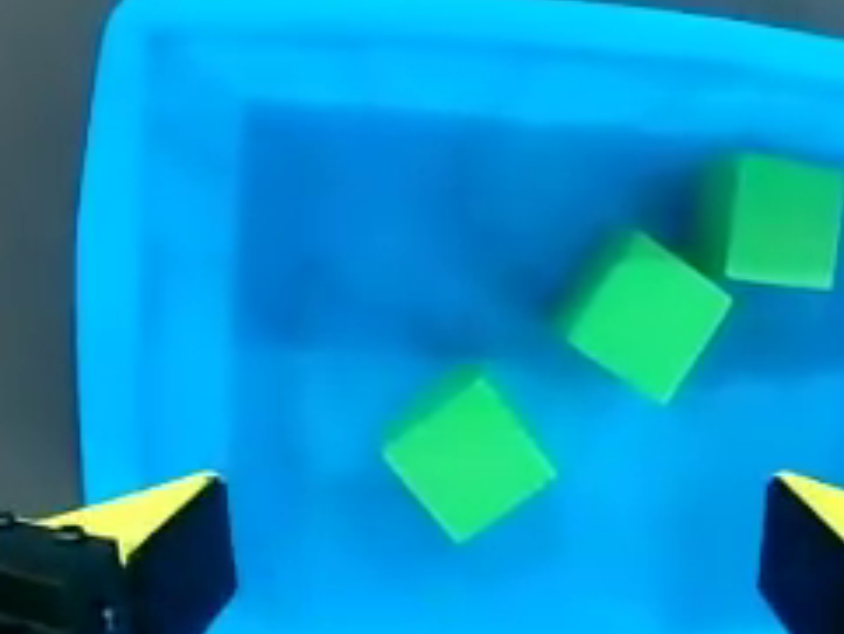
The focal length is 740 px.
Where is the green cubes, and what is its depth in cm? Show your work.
Pixel: (642, 309)
Endpoints: (606, 372), (686, 261)
Size in pixels = √((686 - 606)² + (372 - 261)²) = 137 px
Real size ≈ 3.1 cm
Distance from the camera = focal length × real size / size in pixels = 740 × 3.1 / 137 = 16.7 cm
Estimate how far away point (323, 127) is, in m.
0.190
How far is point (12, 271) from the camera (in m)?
0.186
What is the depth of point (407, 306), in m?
0.192
